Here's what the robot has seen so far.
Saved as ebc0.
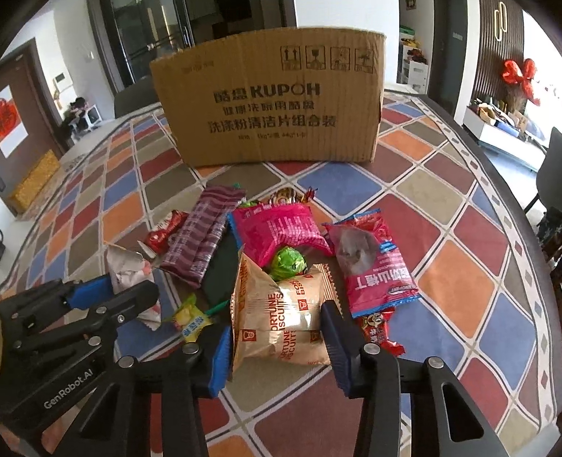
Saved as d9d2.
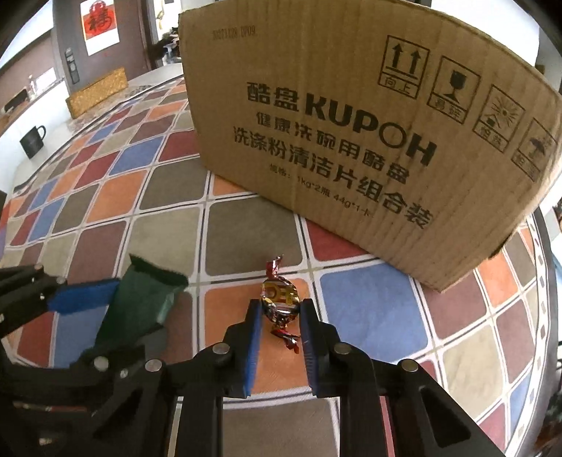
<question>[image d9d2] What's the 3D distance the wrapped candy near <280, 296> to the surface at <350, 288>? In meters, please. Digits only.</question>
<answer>0.048</answer>
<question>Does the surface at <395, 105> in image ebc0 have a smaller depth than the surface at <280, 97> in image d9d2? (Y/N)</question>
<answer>N</answer>
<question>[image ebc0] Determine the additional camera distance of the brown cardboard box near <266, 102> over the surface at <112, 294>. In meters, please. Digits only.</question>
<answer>0.066</answer>
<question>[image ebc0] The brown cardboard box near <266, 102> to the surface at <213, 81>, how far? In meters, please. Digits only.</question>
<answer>0.056</answer>
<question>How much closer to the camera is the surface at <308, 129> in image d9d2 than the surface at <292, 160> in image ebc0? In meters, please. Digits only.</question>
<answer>0.146</answer>
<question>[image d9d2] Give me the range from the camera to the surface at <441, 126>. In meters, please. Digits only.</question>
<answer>0.066</answer>
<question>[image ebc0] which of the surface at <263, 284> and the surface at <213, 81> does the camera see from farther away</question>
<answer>surface at <213, 81></answer>
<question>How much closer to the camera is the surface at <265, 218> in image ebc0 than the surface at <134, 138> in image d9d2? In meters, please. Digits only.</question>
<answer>0.116</answer>
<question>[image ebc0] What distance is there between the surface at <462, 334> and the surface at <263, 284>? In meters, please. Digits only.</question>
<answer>0.149</answer>
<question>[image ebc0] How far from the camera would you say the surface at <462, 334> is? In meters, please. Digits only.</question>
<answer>0.111</answer>
